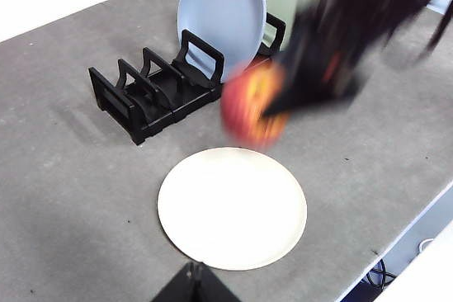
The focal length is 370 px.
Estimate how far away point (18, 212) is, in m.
0.524
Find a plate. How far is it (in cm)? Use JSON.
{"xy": [232, 208], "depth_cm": 51.8}
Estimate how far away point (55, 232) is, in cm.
50.6
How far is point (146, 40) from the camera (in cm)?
76.1
